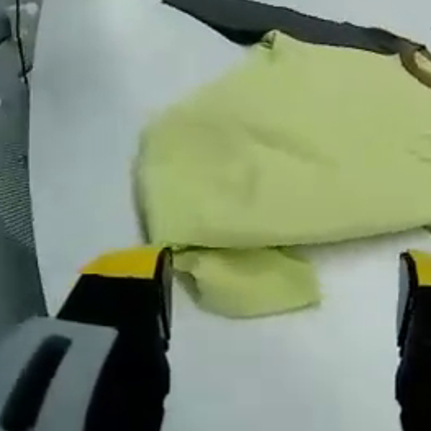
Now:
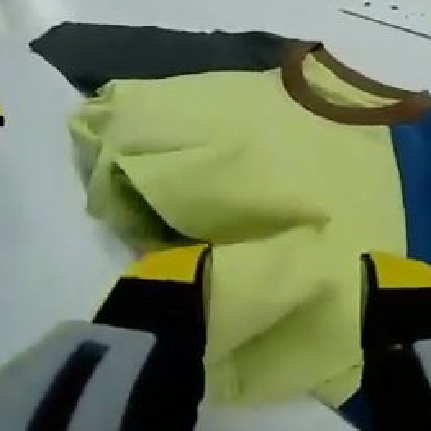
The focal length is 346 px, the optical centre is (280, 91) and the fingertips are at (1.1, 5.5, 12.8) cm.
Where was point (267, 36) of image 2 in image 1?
[386, 33]
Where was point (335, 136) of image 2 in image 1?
out of view
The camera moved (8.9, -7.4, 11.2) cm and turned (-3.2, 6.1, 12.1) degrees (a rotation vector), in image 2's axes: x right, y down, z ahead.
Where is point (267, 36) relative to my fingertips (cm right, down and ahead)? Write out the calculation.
Same point in image 1: (386, 33)
Lens distortion: too large to triangulate
Depth by eye ≈ 35.3 cm
Right of the camera = (x - centre x) * depth / focal length = (267 - 280) * 35.3 / 346 = -1.3 cm
Down from the camera = (y - centre y) * depth / focal length = (36 - 91) * 35.3 / 346 = -5.6 cm
Offset = (right, down, depth) - fingertips = (-1.3, -5.6, 35.3) - (1.1, 5.5, 12.8) = (-2.4, -11.1, 22.5) cm
Would closing now pinch that exact spot? no
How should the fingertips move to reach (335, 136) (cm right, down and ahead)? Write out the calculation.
Same point in image 1: out of view, so can't triangulate
Depth by eye ≈ 23.9 cm
Right of the camera = (x - centre x) * depth / focal length = (335 - 280) * 23.9 / 346 = 3.8 cm
Down from the camera = (y - centre y) * depth / focal length = (136 - 91) * 23.9 / 346 = 3.1 cm
Offset = (right, down, depth) - fingertips = (3.8, 3.1, 23.9) - (1.1, 5.5, 12.8) = (2.7, -2.4, 11.1) cm
Would closing now pinch that exact spot? no
